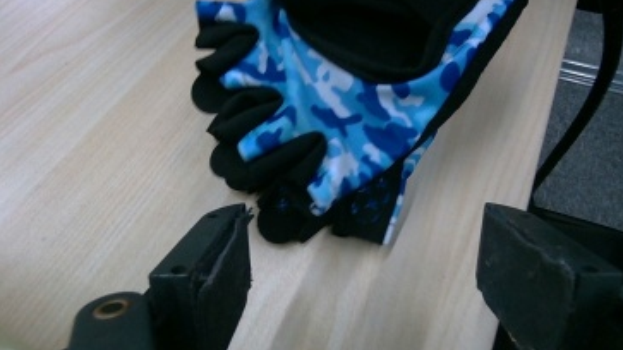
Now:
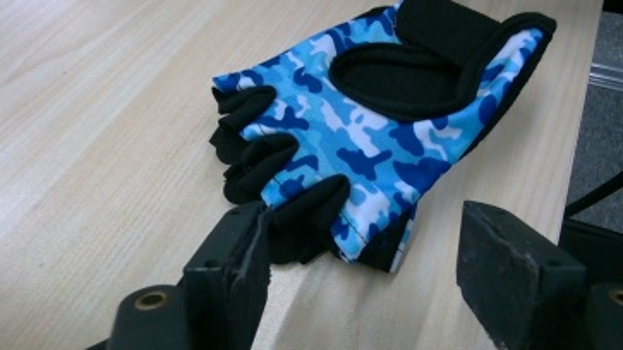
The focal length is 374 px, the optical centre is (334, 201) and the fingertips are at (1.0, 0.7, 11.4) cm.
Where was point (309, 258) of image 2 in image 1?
[310, 235]
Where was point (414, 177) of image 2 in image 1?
[383, 142]
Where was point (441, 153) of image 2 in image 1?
[406, 120]
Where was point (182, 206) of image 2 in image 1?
[176, 186]
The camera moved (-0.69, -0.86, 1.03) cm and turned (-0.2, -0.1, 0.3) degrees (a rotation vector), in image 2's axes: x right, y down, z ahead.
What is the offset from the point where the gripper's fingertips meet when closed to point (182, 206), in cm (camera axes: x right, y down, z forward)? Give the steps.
In image 1: (176, 186)
Lens distortion: small
Corrected for the turn = (176, 186) rotated by (0.2, 0.1, -0.3) degrees = (177, 186)
Shift in y = 186 - 206 = -20 px
Pixels from centre = 186 - 201 = -15 px
Depth = (focal length * move down - pixels from centre * move ahead) / shift = (374 * (-0.86) - (-15) * 1.03) / (-20) = (-321.64 - (-15.45)) / (-20) = -306.19 / (-20) = 15.3 cm
Right of the camera = (x - centre x) * depth / focal length = (182 - 334) * 15.3 / 374 = -6.2 cm
Down from the camera = (y - centre y) * depth / focal length = (206 - 201) * 15.3 / 374 = 0.2 cm
From the fingertips = (right, down, depth) - fingertips = (-6.2, 0.2, 15.3) - (1.0, 0.7, 11.4) = (-7.2, -0.5, 3.9) cm
Between the fingers? no
